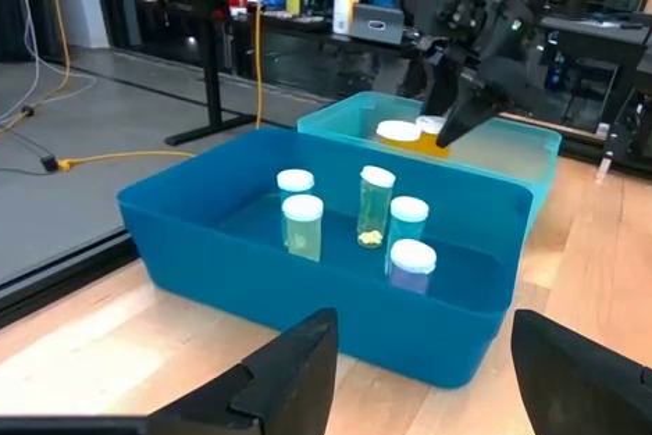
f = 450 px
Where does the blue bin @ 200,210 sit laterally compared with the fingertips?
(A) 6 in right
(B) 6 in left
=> (B)
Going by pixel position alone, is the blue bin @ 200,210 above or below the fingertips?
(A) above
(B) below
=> (A)
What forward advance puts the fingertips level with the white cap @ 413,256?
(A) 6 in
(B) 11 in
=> (A)
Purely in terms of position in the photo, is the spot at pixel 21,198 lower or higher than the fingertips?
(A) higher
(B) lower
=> (A)
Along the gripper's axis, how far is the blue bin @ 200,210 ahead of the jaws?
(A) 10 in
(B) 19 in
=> (A)
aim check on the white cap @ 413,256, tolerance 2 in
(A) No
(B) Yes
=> (B)
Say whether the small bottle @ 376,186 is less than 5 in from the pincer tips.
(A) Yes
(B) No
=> (B)
